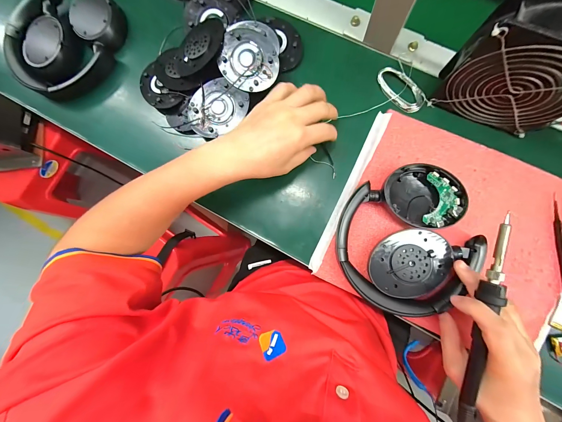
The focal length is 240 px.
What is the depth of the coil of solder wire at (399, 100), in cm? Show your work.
Edges: (380, 69), (419, 109)
True span ≈ 7.2 cm
Apparent span = √((419 − 380)² + (109 − 69)²) = 56 px
Distance = focal length × true span ÷ apparent span = 240 × 7.2 ÷ 56 = 30.9 cm
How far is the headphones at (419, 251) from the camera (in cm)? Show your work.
Edges: (414, 163), (414, 317)
True span ≈ 18.0 cm
Apparent span = 317 − 163 = 154 px
Distance = focal length × true span ÷ apparent span = 240 × 18.0 ÷ 154 = 28.1 cm
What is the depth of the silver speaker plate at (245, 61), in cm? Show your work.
Edges: (248, 20), (248, 92)
True span ≈ 9.4 cm
Apparent span = 92 − 20 = 72 px
Distance = focal length × true span ÷ apparent span = 240 × 9.4 ÷ 72 = 31.3 cm
